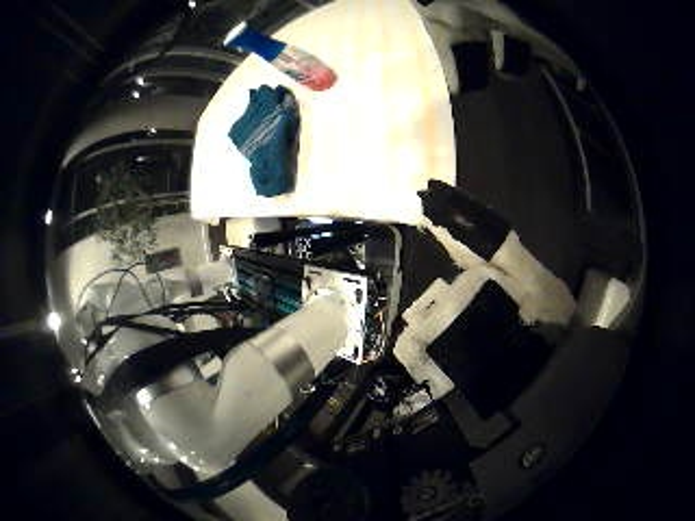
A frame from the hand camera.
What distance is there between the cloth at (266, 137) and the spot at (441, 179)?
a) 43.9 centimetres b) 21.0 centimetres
a)
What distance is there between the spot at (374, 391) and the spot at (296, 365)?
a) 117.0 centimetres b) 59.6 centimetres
a)
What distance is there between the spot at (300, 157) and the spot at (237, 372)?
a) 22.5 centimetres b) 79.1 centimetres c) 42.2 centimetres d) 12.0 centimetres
c)
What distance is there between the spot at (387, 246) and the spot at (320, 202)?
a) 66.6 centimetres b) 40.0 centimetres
b)
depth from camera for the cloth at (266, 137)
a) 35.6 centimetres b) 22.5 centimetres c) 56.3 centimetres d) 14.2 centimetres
a)
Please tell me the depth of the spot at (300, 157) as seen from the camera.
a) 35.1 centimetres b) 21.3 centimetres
a)
